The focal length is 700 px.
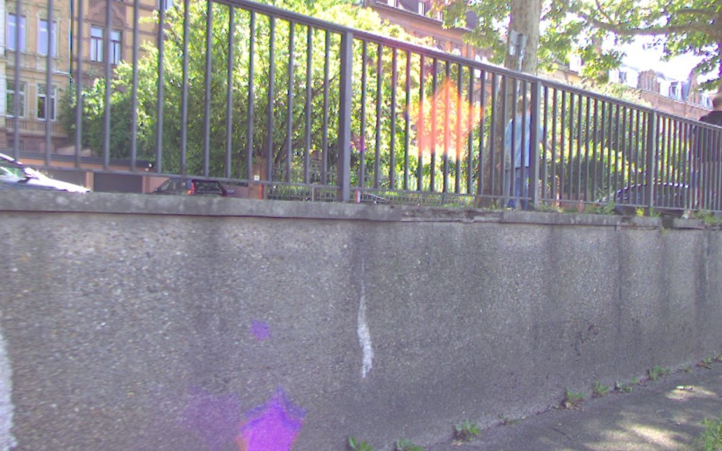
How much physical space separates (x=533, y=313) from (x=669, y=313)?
224 centimetres

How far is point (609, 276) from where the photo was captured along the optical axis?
5.94 metres

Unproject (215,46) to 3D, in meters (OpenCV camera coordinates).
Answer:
(-0.72, -0.85, 3.38)

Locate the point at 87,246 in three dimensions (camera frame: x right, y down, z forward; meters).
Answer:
(-1.14, 0.08, 2.82)

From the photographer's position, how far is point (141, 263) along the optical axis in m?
2.96

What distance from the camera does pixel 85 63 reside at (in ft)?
9.56

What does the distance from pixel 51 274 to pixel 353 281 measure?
170cm

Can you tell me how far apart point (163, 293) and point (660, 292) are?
507 centimetres

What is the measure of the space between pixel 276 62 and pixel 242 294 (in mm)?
1198

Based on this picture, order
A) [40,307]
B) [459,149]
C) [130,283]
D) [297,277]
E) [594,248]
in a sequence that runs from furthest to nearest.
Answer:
[594,248]
[459,149]
[297,277]
[130,283]
[40,307]

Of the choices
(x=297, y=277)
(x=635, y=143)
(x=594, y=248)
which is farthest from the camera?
(x=635, y=143)

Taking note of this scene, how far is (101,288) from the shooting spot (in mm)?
2871

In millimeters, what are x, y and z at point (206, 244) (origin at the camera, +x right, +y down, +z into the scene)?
(-730, 85, 3217)

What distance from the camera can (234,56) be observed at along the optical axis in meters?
3.49

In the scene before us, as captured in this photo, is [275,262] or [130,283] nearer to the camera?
[130,283]

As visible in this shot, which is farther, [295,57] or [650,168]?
[650,168]

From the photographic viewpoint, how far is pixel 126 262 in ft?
9.68

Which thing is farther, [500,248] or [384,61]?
[500,248]

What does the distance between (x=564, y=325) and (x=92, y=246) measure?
12.4 feet

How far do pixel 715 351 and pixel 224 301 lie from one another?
6.08m

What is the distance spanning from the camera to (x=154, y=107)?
31.8 m

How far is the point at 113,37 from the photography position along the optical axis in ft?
9.88

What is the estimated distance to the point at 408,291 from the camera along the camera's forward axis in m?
4.20
